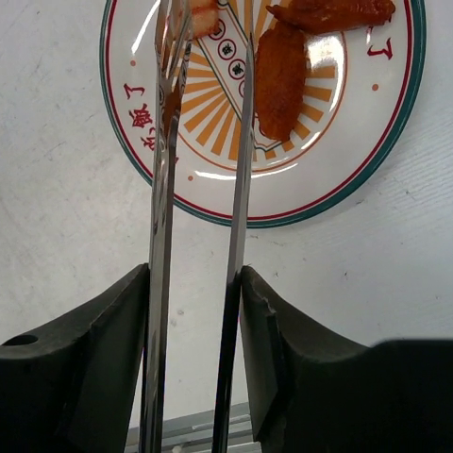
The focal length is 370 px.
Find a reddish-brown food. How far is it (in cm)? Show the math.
Pixel: (280, 54)
Edge pixels: (278, 139), (282, 23)
Size in the image = √((282 − 278)² + (139 − 23)²) = 116 px
True size ≈ 6.6 cm
Depth = focal length × true size / size in the image = 370 × 6.6 / 116 = 21.1 cm
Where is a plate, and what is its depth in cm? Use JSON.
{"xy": [364, 73], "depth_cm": 21.2}
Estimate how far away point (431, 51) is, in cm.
20.5
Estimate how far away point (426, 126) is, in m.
0.219
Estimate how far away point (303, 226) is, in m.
0.268
